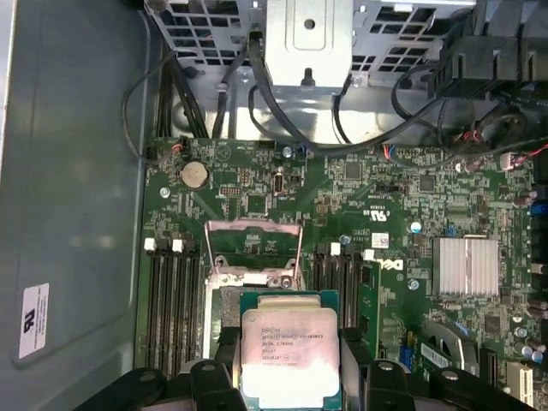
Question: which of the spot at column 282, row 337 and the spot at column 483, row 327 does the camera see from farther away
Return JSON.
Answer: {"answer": "spot at column 483, row 327"}

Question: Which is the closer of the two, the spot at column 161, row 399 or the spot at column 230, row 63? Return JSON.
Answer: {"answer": "spot at column 161, row 399"}

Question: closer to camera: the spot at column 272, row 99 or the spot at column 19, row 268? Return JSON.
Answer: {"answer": "spot at column 19, row 268"}

